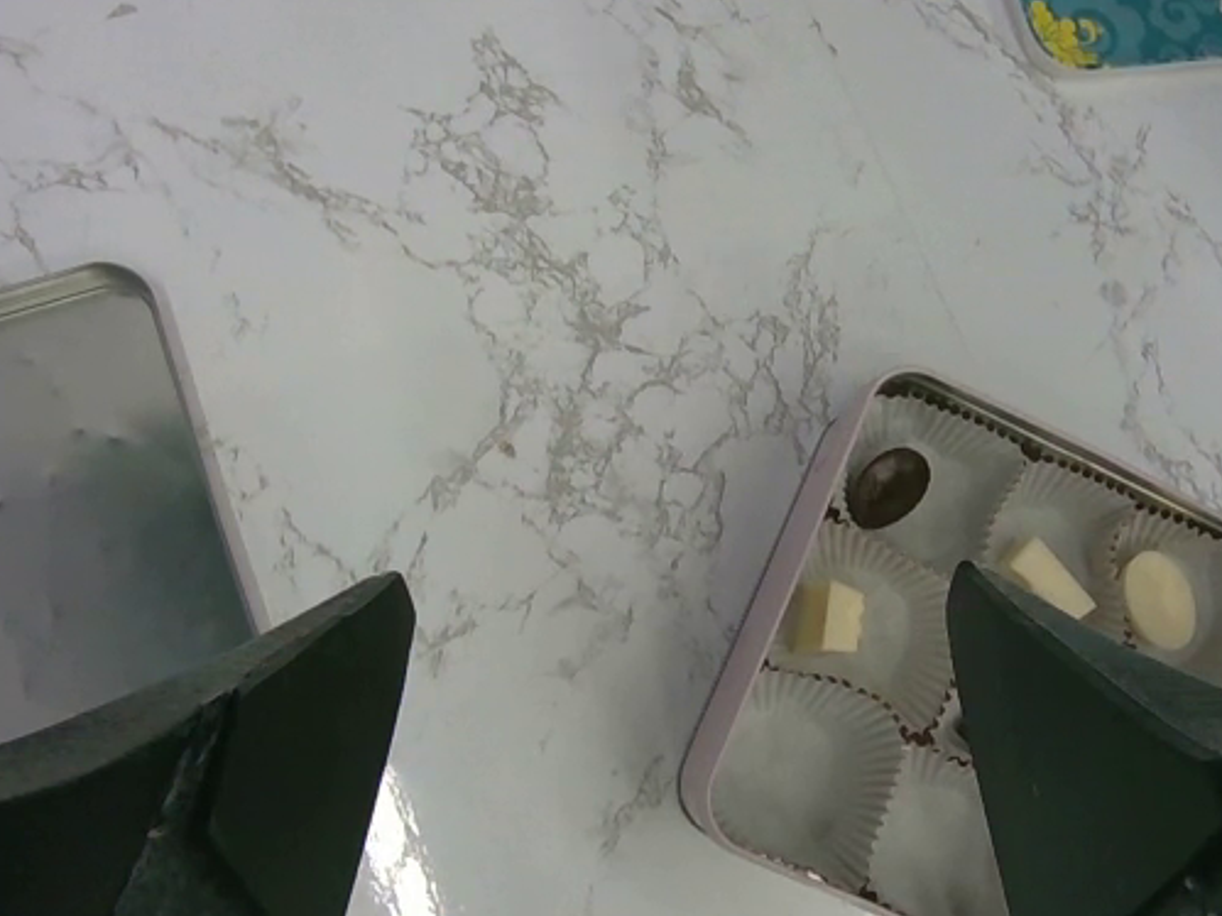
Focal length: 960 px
Q: Measure the width of the dark chocolate from the image.
A: Roughly 25 mm.
Q: Kindly provide the distance between the grey tin lid at x=35, y=522 and the dark chocolate at x=887, y=486.
A: Roughly 317 mm.
Q: Can u tell how long the dark chocolate is
A: Roughly 38 mm.
Q: Please report the distance between the lens and the dark chocolate.
A: Roughly 375 mm.
